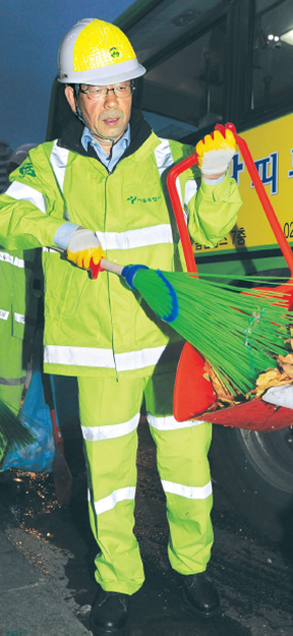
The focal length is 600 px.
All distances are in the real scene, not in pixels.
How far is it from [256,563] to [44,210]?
184 cm

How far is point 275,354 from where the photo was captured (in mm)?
2100

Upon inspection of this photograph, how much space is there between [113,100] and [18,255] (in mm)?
1481

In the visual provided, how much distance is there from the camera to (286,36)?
9.61ft

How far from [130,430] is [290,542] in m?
1.18

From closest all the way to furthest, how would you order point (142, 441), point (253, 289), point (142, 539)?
point (253, 289) < point (142, 539) < point (142, 441)

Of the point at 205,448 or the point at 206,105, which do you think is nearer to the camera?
the point at 205,448

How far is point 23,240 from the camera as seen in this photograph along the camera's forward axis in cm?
226

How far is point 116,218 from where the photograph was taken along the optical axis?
2.22 meters

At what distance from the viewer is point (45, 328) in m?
2.35

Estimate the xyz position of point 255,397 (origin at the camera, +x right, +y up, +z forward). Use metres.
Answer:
(0.36, -0.26, 1.98)

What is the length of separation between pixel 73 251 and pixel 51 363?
513 mm

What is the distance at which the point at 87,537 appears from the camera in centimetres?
310

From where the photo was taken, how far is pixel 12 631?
2248mm

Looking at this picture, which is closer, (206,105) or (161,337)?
(161,337)

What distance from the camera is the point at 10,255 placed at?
11.5 ft

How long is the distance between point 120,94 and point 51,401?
204 centimetres

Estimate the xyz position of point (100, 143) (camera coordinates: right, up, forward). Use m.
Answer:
(-0.18, 0.68, 2.35)

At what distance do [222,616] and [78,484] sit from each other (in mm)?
1662

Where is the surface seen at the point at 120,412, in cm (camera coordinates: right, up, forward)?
(-10, -36, 232)

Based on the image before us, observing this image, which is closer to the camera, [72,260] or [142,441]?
[72,260]

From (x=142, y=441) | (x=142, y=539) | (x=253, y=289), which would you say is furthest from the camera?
(x=142, y=441)

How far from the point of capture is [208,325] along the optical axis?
6.70 feet
